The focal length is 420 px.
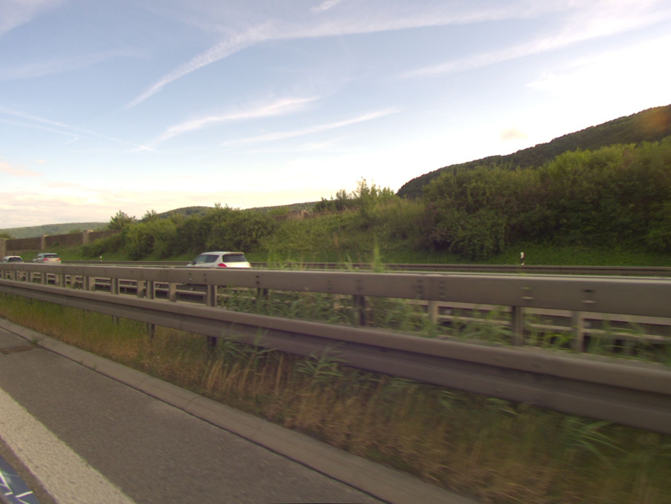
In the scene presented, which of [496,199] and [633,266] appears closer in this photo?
[633,266]

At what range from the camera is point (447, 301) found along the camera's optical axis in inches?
121

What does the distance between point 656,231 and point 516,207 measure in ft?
20.4

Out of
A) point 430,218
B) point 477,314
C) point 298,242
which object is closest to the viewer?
point 477,314

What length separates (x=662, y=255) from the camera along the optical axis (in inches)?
772

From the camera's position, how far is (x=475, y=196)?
2722 cm

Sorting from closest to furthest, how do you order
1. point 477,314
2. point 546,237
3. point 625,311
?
point 625,311 < point 477,314 < point 546,237

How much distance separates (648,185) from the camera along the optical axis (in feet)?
65.6

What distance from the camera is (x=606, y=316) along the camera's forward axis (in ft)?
8.99

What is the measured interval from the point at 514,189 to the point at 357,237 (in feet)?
38.2

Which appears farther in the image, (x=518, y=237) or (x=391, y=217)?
(x=391, y=217)

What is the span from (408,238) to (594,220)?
11.0m

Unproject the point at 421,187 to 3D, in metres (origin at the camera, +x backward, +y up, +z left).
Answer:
(-34.04, 5.01, -6.91)

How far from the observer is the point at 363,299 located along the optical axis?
3.94 metres

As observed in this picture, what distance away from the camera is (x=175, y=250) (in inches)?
1901

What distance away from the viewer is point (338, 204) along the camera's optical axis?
1739 inches

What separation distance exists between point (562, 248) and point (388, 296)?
22.2 metres

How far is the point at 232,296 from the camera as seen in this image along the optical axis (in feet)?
22.9

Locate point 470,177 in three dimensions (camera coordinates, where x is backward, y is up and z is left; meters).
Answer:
(-27.54, 4.75, -8.76)

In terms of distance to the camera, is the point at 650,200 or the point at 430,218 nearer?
the point at 650,200

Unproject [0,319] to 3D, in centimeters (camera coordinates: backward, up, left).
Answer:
(-910, -147, 750)

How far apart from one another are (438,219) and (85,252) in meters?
61.5

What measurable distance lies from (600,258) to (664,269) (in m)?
4.76
